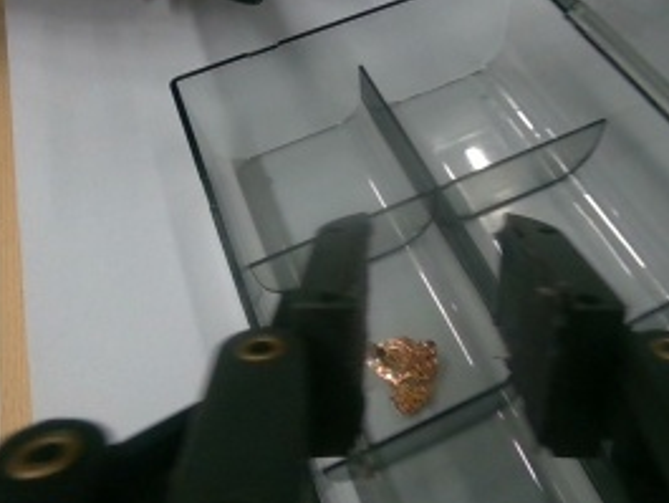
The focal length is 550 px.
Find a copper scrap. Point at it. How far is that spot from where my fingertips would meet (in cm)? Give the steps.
Where the fingertips would meet: at (423, 279), depth ≈ 11.2 cm
Copper scrap: at (407, 372), depth ≈ 15.6 cm
Forward = object depth − fingertip depth = 15.6 − 11.2 = 4.4 cm
Right of the fingertips ≈ -0.1 cm
Down from the fingertips ≈ 3.0 cm
Straight-line distance = √(forward² + right² + down²) = √(4.4² + (-0.1)² + 3.0²) = 5.3 cm
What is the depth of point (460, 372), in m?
0.158
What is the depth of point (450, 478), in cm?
14.4
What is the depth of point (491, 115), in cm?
20.7
